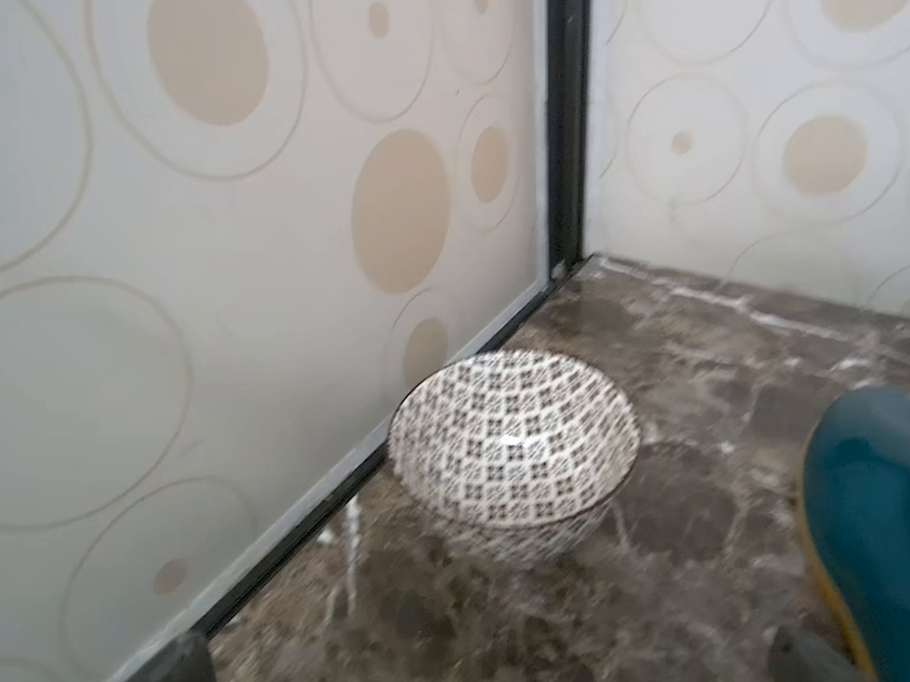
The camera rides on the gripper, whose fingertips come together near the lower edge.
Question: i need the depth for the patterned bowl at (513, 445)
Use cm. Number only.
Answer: 31

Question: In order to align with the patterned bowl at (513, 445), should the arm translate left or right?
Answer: right

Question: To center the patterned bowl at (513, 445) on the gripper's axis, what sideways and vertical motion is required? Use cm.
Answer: 1 to the right, 10 down

